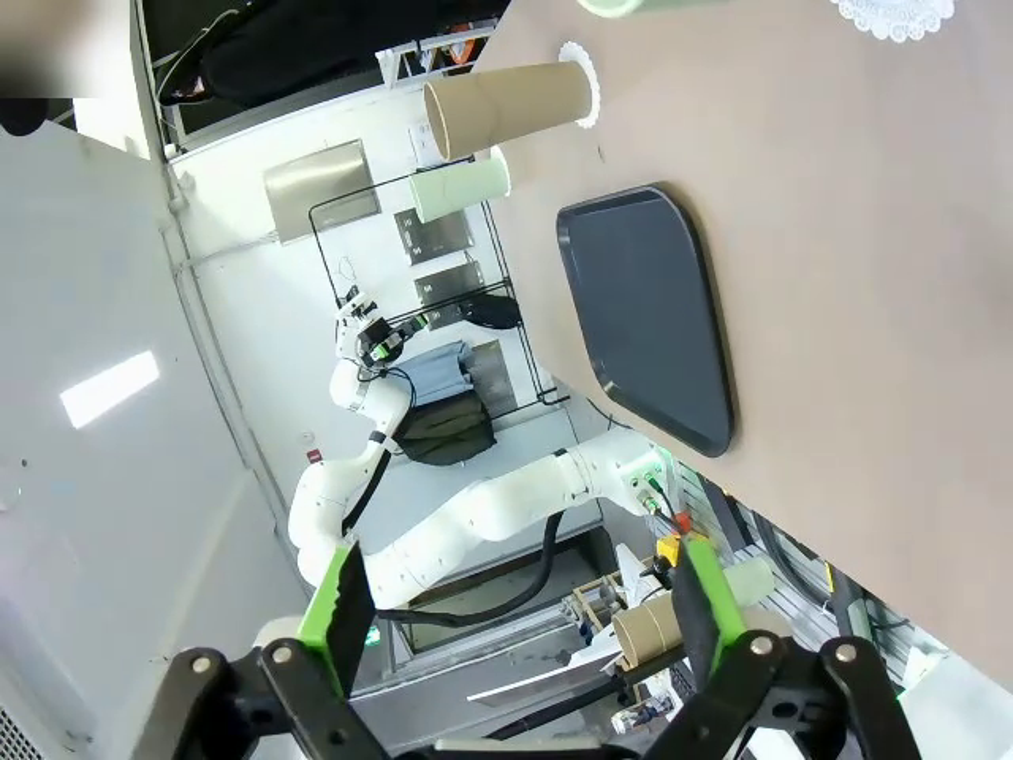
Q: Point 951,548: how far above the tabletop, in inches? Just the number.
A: 0.0
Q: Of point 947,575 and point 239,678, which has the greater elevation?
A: point 239,678
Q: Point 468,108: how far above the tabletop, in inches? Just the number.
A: 5.1
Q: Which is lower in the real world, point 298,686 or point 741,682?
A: point 741,682
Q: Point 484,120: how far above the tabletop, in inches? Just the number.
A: 4.6
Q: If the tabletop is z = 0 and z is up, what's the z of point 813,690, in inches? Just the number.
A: 8.2
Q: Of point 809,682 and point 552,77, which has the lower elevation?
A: point 552,77
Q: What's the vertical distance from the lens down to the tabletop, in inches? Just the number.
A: 10.0
